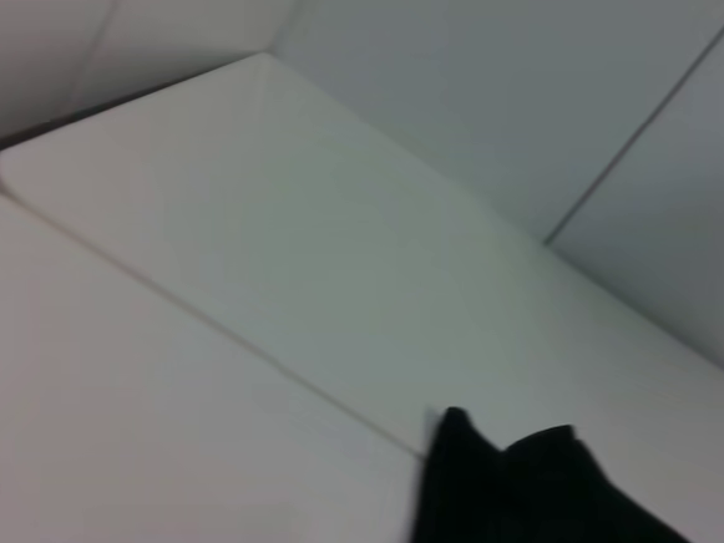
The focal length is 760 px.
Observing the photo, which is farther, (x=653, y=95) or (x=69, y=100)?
(x=653, y=95)

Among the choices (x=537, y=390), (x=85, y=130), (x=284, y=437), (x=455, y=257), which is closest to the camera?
(x=284, y=437)

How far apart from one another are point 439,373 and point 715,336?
0.60 metres

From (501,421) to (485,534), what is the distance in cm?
12.1

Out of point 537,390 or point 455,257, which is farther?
point 455,257

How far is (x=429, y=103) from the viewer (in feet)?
2.82

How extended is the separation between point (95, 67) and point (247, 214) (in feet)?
0.54

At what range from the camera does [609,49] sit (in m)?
0.82

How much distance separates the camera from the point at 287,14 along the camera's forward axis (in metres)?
0.83

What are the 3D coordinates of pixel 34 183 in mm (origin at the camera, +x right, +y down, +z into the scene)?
(-148, -40, 344)

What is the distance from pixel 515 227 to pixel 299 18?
0.34m

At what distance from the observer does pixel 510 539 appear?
1.083ft

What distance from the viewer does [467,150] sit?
0.87m

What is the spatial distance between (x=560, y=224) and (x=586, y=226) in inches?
1.15

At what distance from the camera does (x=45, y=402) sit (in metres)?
0.24

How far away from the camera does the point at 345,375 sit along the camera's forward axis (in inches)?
14.61

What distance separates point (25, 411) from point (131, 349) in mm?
59

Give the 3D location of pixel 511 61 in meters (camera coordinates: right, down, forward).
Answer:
(0.163, -0.230, 0.836)

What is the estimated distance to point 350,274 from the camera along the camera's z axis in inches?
18.87

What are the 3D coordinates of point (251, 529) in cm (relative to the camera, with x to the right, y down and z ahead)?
(-3.7, 8.6, 25.2)

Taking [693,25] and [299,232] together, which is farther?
[693,25]

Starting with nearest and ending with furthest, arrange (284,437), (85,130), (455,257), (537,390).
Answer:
(284,437) < (85,130) < (537,390) < (455,257)

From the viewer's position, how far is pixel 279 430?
0.30 metres
